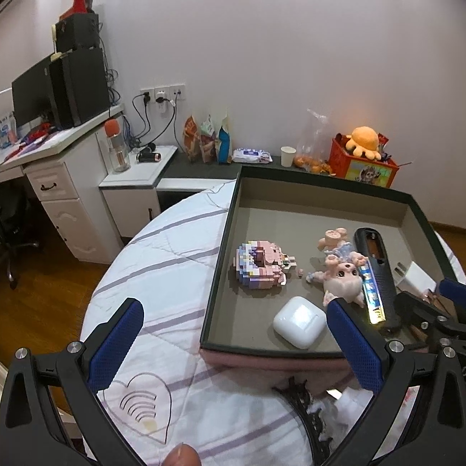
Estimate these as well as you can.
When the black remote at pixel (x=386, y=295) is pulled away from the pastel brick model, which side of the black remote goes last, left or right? left
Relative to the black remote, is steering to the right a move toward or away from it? toward
